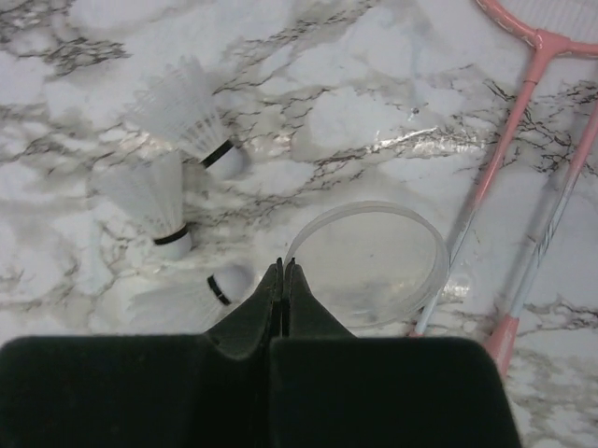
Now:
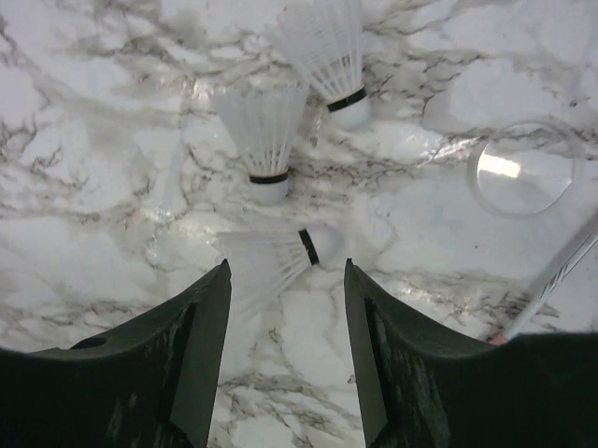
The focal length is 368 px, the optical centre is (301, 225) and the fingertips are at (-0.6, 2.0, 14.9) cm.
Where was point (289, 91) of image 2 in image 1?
[169, 157]
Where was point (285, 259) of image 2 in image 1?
[197, 307]
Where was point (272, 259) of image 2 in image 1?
[187, 308]
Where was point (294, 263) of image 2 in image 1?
[207, 308]
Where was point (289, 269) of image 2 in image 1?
[204, 314]
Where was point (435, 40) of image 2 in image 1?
[284, 84]
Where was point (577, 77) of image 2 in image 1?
[412, 87]
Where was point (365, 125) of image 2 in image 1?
[243, 171]
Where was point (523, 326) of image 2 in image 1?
[430, 318]
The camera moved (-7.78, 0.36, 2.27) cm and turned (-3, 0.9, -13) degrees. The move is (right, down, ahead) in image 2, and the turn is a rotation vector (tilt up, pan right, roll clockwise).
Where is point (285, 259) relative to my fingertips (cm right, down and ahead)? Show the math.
Match in image 1: (197, 307)
Lens distortion: small
Without the rotation = (197, 307) rotated by (3, -0.9, 13) degrees = (178, 262)
Shift in x = 178 − 285 = -107 px
Pixels from centre = 178 − 301 = -123 px
Depth = (focal length × move right − pixels from centre × move ahead) ÷ shift = (368 × (-7.78) − (-123) × 2.27) ÷ (-107) = (-2863.04 − (-279.21)) ÷ (-107) = -2583.83 ÷ (-107) = 24.1 cm
Right of the camera = (x − centre x) × depth ÷ focal length = (285 − 301) × 24.1 ÷ 368 = -1.0 cm
Down from the camera = (y − centre y) × depth ÷ focal length = (259 − 225) × 24.1 ÷ 368 = 2.2 cm
Offset = (right, down, depth) − fingertips = (-1.0, 2.2, 24.1) − (-0.6, 2.0, 14.9) = (-0.4, 0.2, 9.2) cm
Between the fingers? no
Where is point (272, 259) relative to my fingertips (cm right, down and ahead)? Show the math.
Match in image 1: (187, 308)
Lens distortion: small
Without the rotation = (187, 308) rotated by (3, -0.9, 13) degrees = (168, 260)
Shift in x = 168 − 272 = -104 px
Pixels from centre = 168 − 301 = -133 px
Depth = (focal length × move right − pixels from centre × move ahead) ÷ shift = (368 × (-7.78) − (-133) × 2.27) ÷ (-104) = (-2863.04 − (-301.91)) ÷ (-104) = -2561.13 ÷ (-104) = 24.6 cm
Right of the camera = (x − centre x) × depth ÷ focal length = (272 − 301) × 24.6 ÷ 368 = -1.9 cm
Down from the camera = (y − centre y) × depth ÷ focal length = (259 − 225) × 24.6 ÷ 368 = 2.3 cm
Offset = (right, down, depth) − fingertips = (-1.9, 2.3, 24.6) − (-0.6, 2.0, 14.9) = (-1.3, 0.3, 9.7) cm
Between the fingers? no
